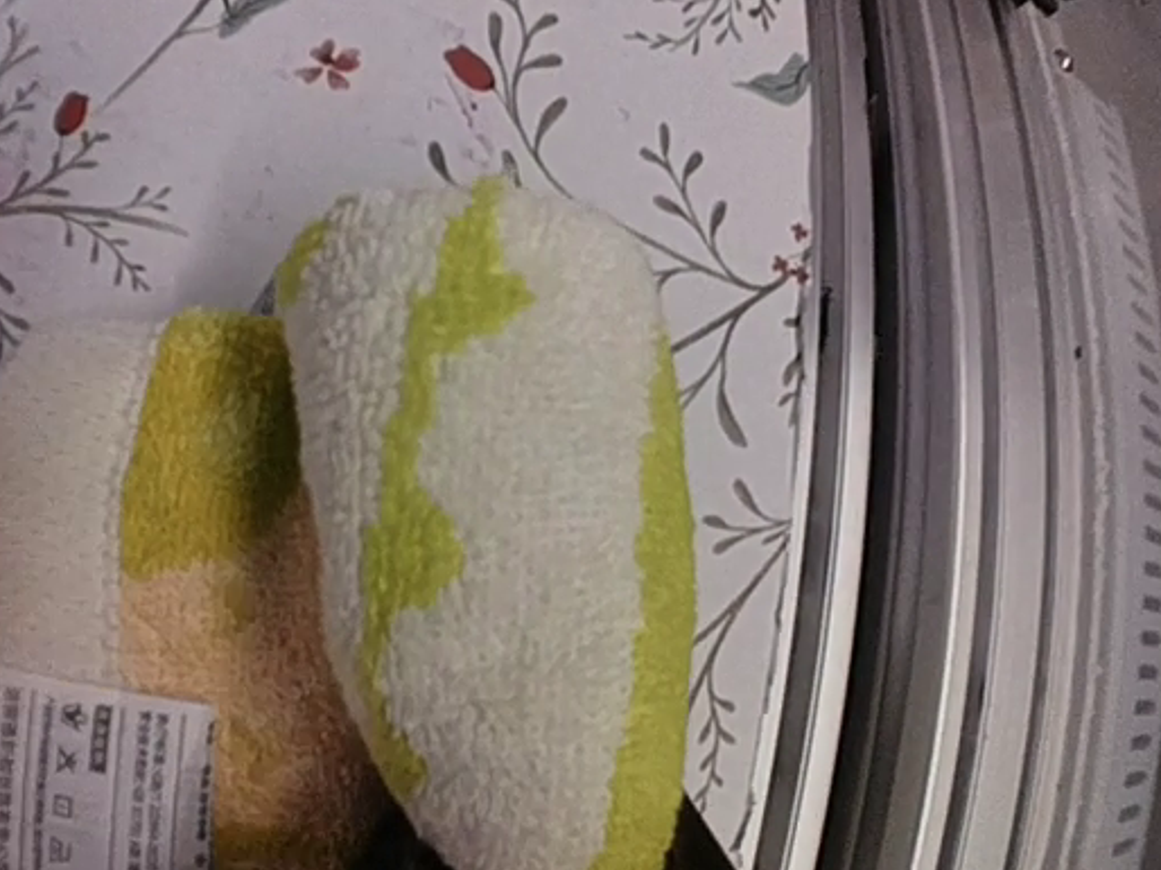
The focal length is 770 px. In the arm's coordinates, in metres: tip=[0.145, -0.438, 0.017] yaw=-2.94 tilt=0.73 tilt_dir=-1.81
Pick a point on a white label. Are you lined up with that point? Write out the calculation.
White label: pixel (75, 787)
Going straight down, the gripper lands at: (540, 803)
Offset right in the picture ≈ -0.058 m
Offset up in the picture ≈ 0.004 m
Picture right, in the arm's axes = (cos(yaw), sin(yaw)) = (cos(-2.94), sin(-2.94)) = (-0.980, -0.200)
Picture up, in the arm's axes = (-sin(yaw), cos(yaw)) = (0.200, -0.980)
Move = offset right × picture right + offset up × picture up = -0.058 × (-0.980, -0.200) + 0.004 × (0.200, -0.980) = (0.058, 0.008) m
Goal = tip + move = (0.145, -0.438) + (0.058, 0.008) = (0.203, -0.430) m
Distance to move = √(0.058² + 0.008²) = 0.059 m
Lined up (within 0.02 m)? 0.059 ≥ 0.02, so no
